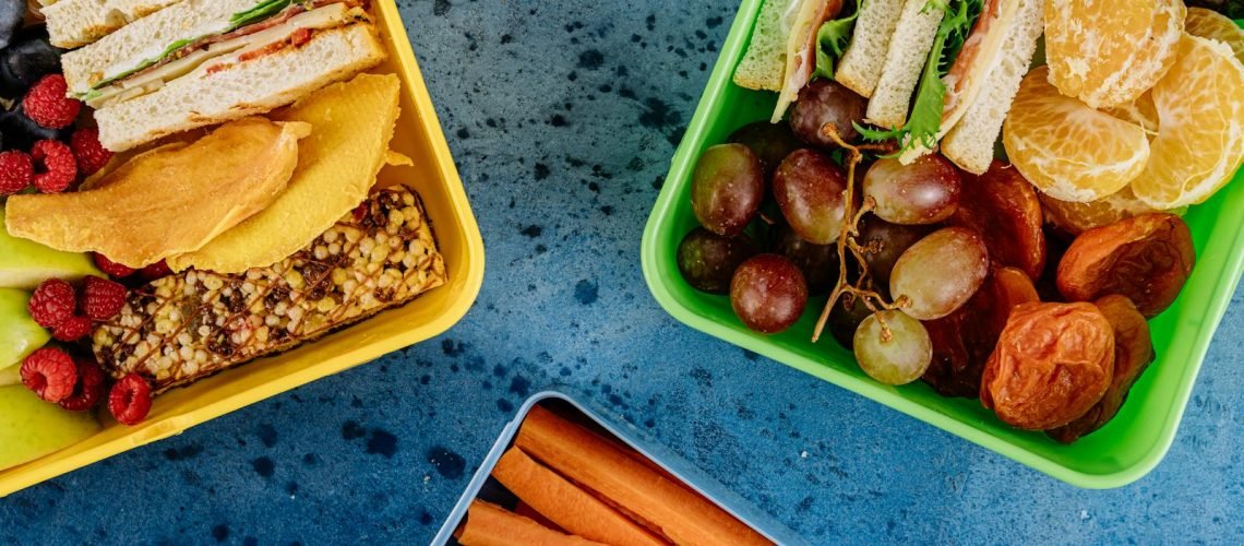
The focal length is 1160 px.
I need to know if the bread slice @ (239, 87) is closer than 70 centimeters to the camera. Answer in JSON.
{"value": true}
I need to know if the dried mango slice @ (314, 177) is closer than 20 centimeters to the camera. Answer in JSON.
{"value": false}
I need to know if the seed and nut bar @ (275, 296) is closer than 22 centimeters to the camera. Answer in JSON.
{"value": false}
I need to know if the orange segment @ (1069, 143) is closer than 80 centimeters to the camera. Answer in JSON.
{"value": true}
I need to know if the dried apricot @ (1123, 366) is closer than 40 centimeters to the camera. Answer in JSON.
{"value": true}
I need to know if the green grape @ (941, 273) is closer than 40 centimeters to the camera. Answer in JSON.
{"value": true}
